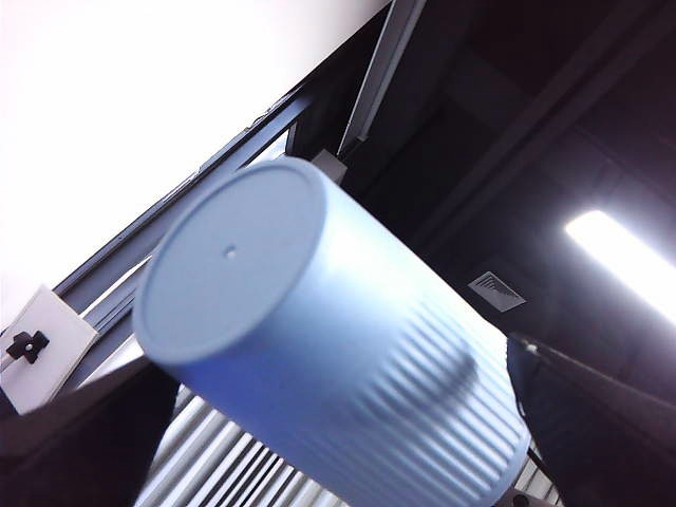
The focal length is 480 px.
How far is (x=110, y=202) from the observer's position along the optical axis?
1290mm

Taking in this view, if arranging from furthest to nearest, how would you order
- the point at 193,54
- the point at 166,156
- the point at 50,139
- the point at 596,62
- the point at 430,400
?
1. the point at 596,62
2. the point at 166,156
3. the point at 193,54
4. the point at 50,139
5. the point at 430,400

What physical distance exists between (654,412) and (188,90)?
1311 mm

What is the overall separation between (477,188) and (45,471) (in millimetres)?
2971

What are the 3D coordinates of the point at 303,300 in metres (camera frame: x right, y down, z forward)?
(-0.009, 0.009, 0.098)

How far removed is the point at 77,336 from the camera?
920mm

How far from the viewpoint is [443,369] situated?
0.11 meters

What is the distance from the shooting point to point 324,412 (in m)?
0.11

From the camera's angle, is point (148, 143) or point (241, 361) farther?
point (148, 143)

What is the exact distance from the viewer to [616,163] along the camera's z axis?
2327mm

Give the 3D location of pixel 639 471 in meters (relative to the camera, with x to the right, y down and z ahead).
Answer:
(0.047, 0.035, 0.076)

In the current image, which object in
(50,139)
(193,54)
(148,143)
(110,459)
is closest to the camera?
(110,459)

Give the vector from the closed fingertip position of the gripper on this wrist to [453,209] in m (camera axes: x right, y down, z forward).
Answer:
(0.709, -0.321, 3.013)

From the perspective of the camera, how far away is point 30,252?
115.5 cm

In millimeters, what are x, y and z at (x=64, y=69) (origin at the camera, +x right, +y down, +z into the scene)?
(-522, -345, 896)

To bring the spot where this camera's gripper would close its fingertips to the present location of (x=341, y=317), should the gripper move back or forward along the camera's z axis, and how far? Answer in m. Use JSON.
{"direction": "back", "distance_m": 0.031}

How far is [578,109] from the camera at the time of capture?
214.3cm

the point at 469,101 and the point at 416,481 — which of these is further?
the point at 469,101

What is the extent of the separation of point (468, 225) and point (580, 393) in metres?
3.28

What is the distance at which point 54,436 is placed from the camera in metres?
0.08

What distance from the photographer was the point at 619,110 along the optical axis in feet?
7.05

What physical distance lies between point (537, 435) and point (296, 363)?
2.21 inches

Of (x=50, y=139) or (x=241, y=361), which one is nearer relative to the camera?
(x=241, y=361)

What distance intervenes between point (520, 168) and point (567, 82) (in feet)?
1.86

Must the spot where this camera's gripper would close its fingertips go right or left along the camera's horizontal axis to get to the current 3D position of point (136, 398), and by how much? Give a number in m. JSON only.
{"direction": "left", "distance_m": 0.043}

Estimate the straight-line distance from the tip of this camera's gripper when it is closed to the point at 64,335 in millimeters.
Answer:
957
